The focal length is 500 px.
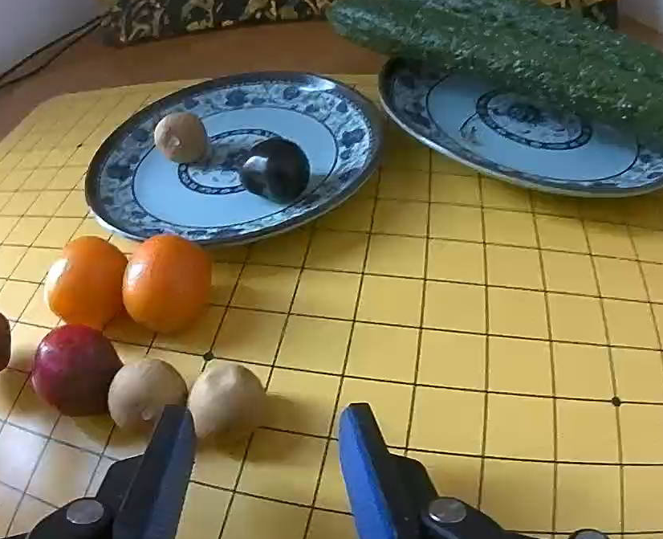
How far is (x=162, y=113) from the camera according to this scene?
0.269 metres

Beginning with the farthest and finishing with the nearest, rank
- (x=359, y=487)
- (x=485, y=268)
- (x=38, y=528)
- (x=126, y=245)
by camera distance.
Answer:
(x=126, y=245) → (x=485, y=268) → (x=359, y=487) → (x=38, y=528)

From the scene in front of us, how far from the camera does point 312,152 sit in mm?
239

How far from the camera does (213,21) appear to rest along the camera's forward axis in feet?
1.313

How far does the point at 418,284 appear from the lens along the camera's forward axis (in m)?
0.183

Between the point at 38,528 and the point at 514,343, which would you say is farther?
the point at 514,343

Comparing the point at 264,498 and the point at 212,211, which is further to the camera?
the point at 212,211

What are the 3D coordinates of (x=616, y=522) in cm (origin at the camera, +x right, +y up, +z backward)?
(8.8, -7.3, -11.6)

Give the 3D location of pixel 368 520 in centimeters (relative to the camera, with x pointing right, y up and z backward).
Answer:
(0.8, -4.6, -8.3)

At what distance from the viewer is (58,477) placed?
0.442 ft

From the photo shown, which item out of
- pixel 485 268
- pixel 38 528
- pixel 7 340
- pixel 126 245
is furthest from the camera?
pixel 126 245

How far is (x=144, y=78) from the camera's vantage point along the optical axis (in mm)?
350

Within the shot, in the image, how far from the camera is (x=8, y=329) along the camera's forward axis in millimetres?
155

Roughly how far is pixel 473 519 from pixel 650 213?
19.6 cm

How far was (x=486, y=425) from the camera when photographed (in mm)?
143

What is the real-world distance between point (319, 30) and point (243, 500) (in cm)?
36.7

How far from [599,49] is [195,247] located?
0.233 metres

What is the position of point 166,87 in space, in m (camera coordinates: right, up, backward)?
(-0.114, 0.130, -0.320)

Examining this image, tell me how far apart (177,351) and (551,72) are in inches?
8.29

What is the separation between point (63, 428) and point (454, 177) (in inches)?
7.73

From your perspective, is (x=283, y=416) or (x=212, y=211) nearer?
(x=283, y=416)

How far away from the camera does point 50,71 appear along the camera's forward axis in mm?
408

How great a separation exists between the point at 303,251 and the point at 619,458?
5.55 inches
